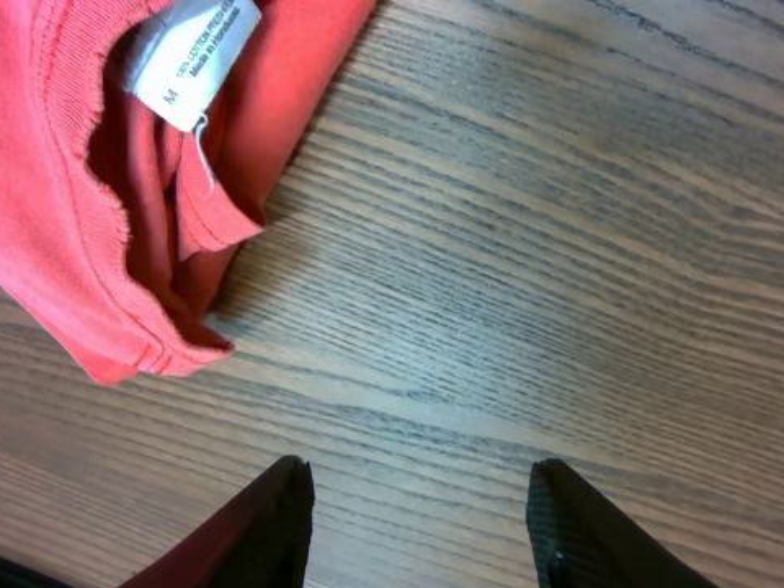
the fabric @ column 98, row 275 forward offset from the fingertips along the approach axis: 6cm
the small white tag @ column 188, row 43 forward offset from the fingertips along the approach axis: 6cm
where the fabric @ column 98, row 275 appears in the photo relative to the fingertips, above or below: above
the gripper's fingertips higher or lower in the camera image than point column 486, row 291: lower
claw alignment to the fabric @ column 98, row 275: 9cm left, 2cm up
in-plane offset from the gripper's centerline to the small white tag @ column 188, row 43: 5cm left, 7cm up
